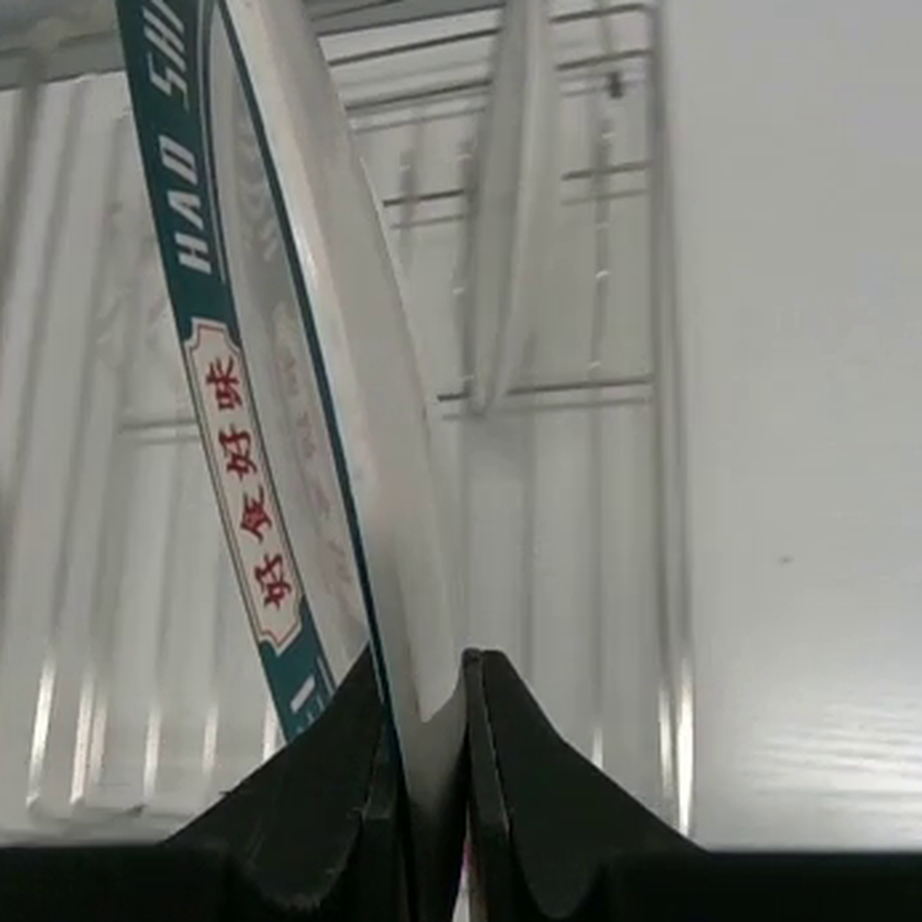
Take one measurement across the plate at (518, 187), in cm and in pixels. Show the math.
Actual size ≈ 4.2 cm
Edges: (476, 184), (559, 189)
Apparent size = √((559 - 476)² + (189 - 184)²) = 83 px
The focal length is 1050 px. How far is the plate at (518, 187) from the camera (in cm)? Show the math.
Distance from the camera = focal length × actual size / apparent size = 1050 × 4.2 / 83 = 53.1 cm
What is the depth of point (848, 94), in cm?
49.2
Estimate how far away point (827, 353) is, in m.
0.46
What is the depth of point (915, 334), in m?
0.45
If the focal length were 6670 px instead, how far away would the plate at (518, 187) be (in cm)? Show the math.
Distance from the camera = focal length × actual size / apparent size = 6670 × 4.2 / 83 = 337.5 cm
